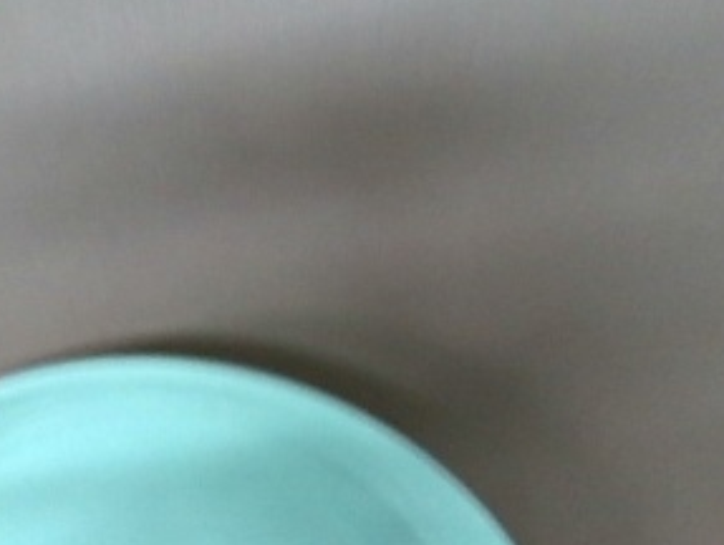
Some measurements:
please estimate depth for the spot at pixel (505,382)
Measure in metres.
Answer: ~0.240 metres
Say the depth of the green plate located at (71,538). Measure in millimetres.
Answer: ~242 millimetres
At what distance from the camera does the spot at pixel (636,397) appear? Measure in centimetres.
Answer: ~24.2 centimetres
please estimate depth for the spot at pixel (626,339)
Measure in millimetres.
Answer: ~238 millimetres
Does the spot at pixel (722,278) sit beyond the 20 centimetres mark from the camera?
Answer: Yes
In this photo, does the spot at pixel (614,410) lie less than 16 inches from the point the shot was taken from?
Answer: Yes
